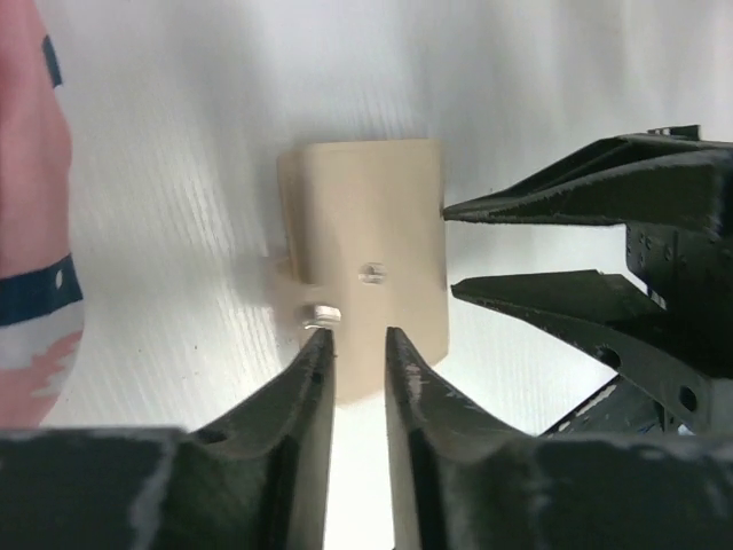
Question: camera distance: the spot at pixel (22, 24) less than the spot at pixel (252, 319)? Return a boolean.
Answer: True

Question: Is the spot at pixel (375, 384) more in the foreground than the spot at pixel (351, 509)? Return a boolean.
Answer: True

Question: Let me know the depth of the spot at pixel (394, 25). Roughly is fine.
Answer: 0.22 m

